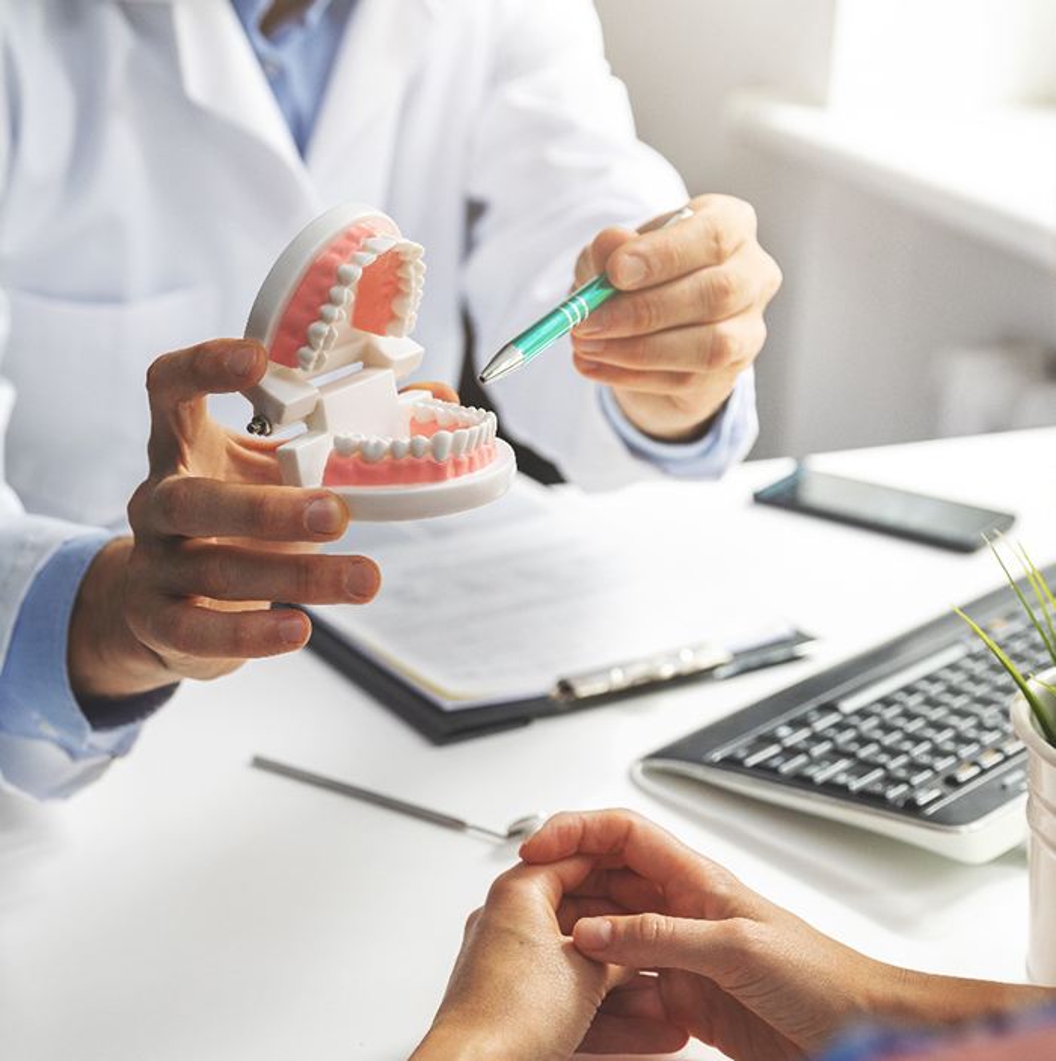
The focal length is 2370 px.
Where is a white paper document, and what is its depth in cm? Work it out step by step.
Location: (551, 599)
Edge pixels: (329, 622), (745, 577)
Apparent span = sqrt((745 - 329)**2 + (622 - 577)**2) = 418 px
True span ~ 22.5 cm
Depth = focal length * true span / apparent span = 2370 * 22.5 / 418 = 127.6 cm
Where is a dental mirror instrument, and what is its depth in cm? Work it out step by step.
Location: (400, 806)
Edge pixels: (249, 764), (536, 830)
Apparent span = sqrt((536 - 249)**2 + (830 - 764)**2) = 294 px
True span ~ 13.3 cm
Depth = focal length * true span / apparent span = 2370 * 13.3 / 294 = 107.2 cm
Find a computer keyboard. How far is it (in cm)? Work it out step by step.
Location: (889, 737)
Edge pixels: (638, 779), (1049, 664)
Apparent span = sqrt((1049 - 638)**2 + (779 - 664)**2) = 427 px
True span ~ 19.5 cm
Depth = focal length * true span / apparent span = 2370 * 19.5 / 427 = 108.2 cm
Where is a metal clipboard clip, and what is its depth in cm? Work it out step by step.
Location: (678, 669)
Edge pixels: (551, 693), (813, 639)
Apparent span = sqrt((813 - 551)**2 + (693 - 639)**2) = 268 px
True span ~ 13.5 cm
Depth = focal length * true span / apparent span = 2370 * 13.5 / 268 = 119.4 cm
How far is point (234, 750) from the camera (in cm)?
113.9
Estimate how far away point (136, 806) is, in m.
1.092
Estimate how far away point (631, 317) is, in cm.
112.5
